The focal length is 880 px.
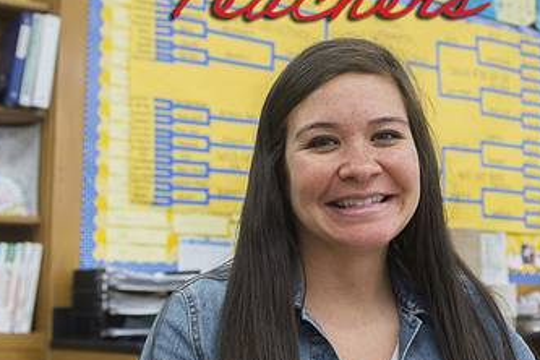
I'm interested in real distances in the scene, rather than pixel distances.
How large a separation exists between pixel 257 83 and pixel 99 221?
3.09 ft

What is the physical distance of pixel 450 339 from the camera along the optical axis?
1.24 metres

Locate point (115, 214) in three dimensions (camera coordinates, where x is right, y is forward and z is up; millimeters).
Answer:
(-580, 3318, -132)

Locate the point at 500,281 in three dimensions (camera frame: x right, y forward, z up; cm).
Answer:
(112, 428, -49)

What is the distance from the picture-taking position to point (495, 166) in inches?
176

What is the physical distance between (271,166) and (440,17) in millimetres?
3253

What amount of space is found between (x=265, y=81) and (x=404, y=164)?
255cm

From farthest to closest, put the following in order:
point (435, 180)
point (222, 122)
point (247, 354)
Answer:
point (222, 122) > point (435, 180) > point (247, 354)

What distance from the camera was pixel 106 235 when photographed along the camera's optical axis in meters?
3.28

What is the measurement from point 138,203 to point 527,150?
222cm

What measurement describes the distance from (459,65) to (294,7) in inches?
40.1

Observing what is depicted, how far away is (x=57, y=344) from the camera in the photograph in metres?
3.01

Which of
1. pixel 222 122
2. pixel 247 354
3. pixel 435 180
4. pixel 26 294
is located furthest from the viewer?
pixel 222 122

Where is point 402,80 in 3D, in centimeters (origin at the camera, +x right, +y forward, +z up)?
(20, 133, 15)

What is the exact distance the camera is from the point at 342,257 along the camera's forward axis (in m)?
1.29

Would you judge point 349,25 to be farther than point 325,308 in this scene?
Yes

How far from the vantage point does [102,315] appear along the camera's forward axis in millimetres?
2881

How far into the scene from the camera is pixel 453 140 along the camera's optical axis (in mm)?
4331

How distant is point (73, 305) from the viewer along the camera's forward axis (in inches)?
121

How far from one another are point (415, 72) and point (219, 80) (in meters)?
1.04

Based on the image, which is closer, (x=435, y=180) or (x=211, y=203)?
(x=435, y=180)

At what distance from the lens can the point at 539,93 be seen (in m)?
4.69
